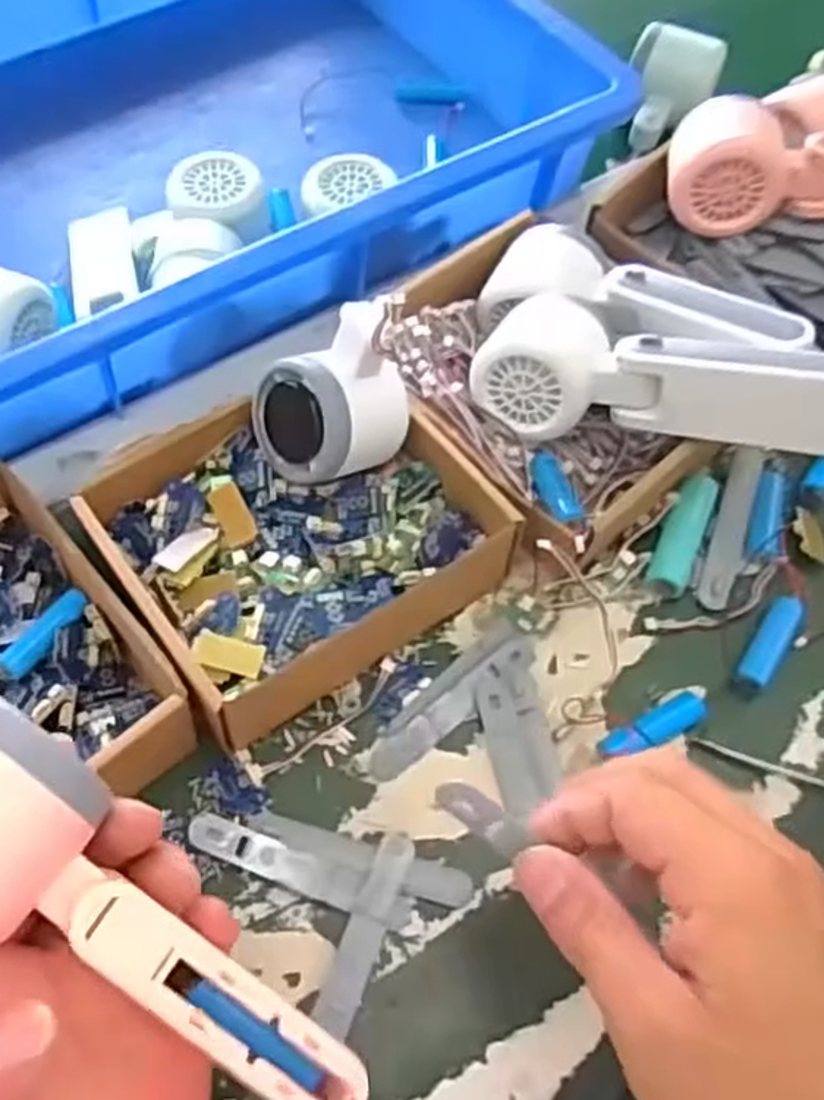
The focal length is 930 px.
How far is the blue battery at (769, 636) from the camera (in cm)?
42.6
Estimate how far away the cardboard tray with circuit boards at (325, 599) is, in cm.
43.3
